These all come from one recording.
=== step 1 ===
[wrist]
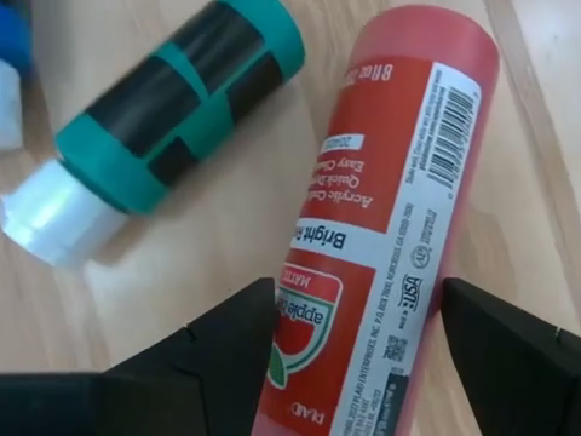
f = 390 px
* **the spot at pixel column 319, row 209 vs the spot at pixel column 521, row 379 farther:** The spot at pixel column 319, row 209
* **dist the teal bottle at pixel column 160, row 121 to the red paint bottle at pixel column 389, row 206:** 2.6 inches
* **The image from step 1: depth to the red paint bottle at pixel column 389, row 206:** 3.7 inches
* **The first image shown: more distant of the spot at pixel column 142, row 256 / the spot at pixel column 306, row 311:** The spot at pixel column 142, row 256
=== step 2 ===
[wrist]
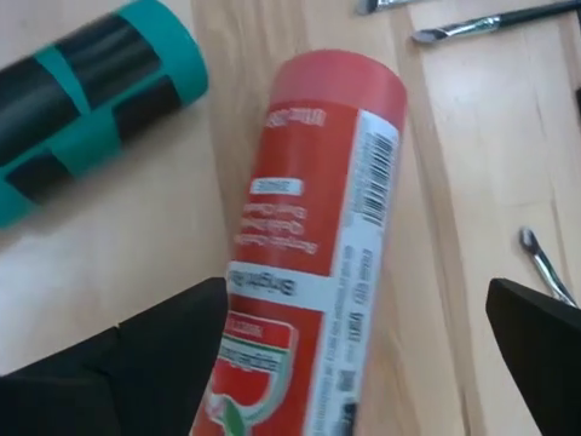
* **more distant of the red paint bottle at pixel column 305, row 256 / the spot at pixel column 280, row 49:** The spot at pixel column 280, row 49
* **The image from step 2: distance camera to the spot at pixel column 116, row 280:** 5.4 inches
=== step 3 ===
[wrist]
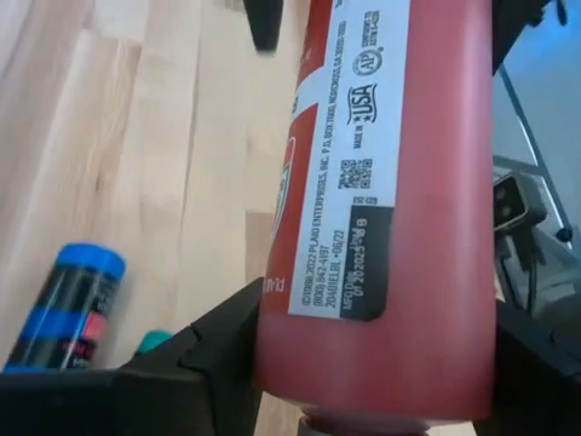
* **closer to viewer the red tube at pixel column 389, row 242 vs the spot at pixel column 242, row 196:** The red tube at pixel column 389, row 242
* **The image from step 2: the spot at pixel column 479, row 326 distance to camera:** 7.0 inches
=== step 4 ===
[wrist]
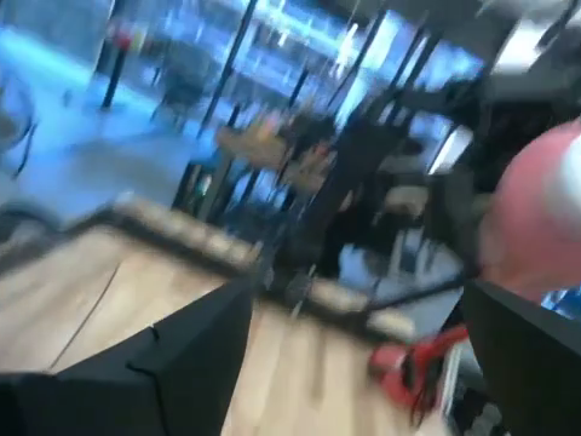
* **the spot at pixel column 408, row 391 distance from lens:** 25.5 inches
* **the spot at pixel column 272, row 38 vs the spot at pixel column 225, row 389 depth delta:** 156.9 inches
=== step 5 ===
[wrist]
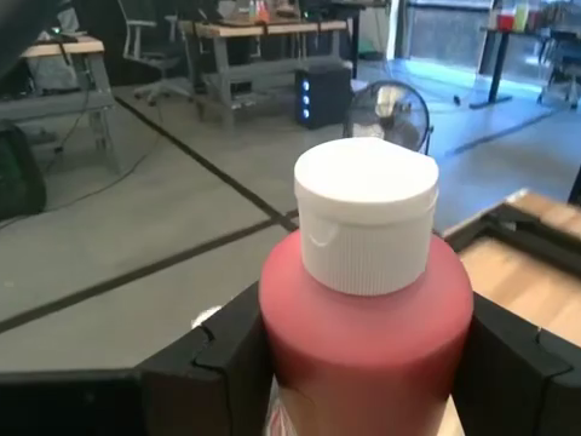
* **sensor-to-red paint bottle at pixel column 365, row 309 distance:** 2.8 inches
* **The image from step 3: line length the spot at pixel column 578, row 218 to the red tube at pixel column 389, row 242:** 90.2 inches
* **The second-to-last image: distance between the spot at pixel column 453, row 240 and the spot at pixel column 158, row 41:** 180.9 inches
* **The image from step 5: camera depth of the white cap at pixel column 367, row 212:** 2.5 inches
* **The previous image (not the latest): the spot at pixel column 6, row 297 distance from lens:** 21.3 inches
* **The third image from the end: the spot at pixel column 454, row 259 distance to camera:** 2.6 inches
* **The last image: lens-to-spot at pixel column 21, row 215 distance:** 94.6 inches
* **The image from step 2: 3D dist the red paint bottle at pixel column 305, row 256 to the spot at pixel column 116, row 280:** 2.7 inches
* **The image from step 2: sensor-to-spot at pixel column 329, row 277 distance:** 4.2 inches
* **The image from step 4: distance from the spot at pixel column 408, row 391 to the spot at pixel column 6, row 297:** 23.9 inches
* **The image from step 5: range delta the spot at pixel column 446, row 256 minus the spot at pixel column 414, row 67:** -190.3 inches
